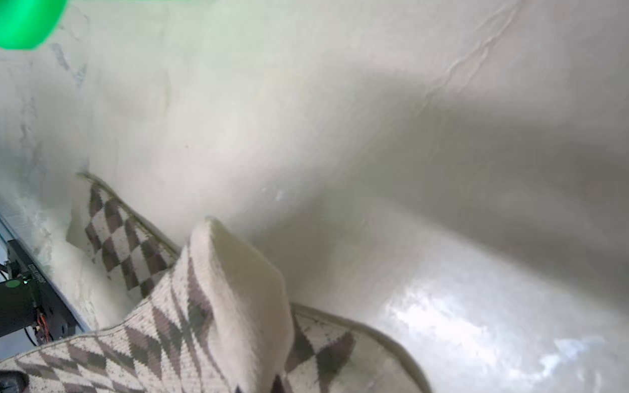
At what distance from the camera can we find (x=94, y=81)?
9.94 inches

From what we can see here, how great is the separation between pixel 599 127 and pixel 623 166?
12 millimetres

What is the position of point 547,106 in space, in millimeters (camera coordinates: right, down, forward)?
(70, -26, 119)

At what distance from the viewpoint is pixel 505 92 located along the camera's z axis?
0.123m

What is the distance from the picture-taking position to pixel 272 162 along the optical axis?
0.173 m

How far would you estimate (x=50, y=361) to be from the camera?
8.16 inches

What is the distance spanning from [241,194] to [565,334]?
0.145 meters

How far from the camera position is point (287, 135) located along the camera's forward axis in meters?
0.167

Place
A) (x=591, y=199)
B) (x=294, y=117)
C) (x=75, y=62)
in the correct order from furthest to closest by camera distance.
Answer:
(x=75, y=62), (x=294, y=117), (x=591, y=199)

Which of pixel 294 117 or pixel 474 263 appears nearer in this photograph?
pixel 474 263

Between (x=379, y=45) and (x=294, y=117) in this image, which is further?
(x=294, y=117)

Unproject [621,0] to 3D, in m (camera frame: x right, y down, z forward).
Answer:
(0.081, -0.049, 0.108)

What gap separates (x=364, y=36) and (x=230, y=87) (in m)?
0.076

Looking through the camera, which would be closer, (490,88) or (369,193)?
(490,88)

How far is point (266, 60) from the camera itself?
166 mm

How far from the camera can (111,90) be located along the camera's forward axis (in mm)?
241

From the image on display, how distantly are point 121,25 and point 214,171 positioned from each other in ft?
0.416

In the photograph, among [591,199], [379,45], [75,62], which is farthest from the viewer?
[75,62]

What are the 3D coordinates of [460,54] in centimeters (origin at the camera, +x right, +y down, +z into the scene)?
(4.8, -4.5, 12.7)

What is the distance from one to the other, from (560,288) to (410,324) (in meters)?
0.053

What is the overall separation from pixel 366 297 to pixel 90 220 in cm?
26.6

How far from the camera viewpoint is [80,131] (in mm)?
278

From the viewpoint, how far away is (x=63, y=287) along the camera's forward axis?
358 millimetres
